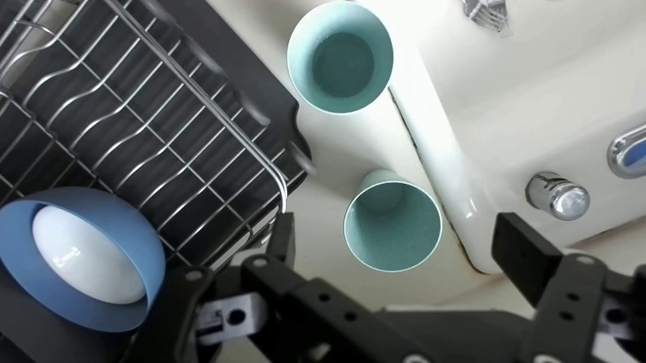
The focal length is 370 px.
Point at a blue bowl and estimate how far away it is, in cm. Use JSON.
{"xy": [102, 209], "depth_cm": 35.0}
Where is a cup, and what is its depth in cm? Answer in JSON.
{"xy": [393, 216], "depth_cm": 44.2}
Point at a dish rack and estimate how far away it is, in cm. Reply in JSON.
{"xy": [131, 121], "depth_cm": 40.5}
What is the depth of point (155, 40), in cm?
38.6
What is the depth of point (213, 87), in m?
0.39
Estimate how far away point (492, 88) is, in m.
0.59
